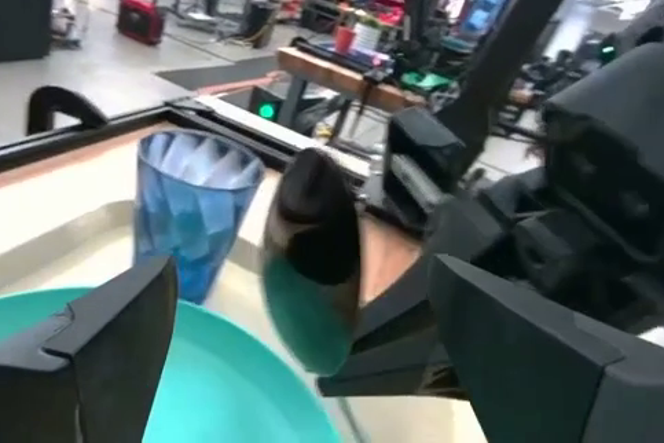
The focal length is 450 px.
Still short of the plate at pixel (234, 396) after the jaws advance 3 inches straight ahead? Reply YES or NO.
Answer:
YES
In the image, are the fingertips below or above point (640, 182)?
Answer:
below
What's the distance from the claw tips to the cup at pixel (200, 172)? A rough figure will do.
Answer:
about 10 inches
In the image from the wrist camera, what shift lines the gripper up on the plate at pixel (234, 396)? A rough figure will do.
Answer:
1 inch to the left and 6 inches down
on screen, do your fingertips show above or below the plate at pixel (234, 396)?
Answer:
above
